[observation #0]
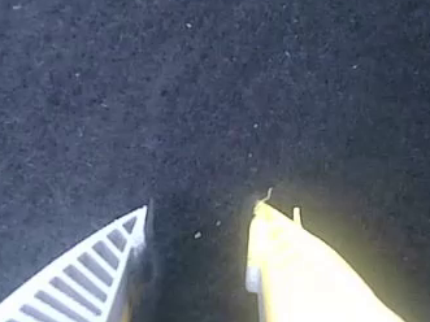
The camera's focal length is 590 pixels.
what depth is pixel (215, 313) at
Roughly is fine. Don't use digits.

five inches

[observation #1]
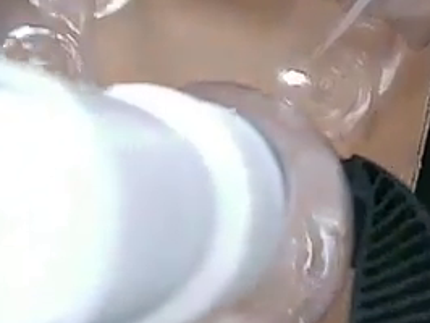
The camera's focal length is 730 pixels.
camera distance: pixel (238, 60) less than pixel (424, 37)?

no

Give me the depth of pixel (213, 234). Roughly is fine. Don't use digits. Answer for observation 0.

five inches

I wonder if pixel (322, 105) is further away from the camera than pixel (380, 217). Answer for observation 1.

yes

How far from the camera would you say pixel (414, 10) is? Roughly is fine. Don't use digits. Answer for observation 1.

seven inches

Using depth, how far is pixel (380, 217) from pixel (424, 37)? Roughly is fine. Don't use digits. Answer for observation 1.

four inches

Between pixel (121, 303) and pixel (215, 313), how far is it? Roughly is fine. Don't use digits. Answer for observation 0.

two inches

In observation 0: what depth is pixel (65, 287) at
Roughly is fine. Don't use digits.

four inches

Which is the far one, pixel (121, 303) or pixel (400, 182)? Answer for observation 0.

pixel (400, 182)

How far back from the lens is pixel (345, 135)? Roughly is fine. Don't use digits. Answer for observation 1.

ten inches

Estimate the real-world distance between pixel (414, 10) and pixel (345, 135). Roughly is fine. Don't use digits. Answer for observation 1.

three inches

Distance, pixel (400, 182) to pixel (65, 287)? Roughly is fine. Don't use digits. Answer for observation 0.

three inches

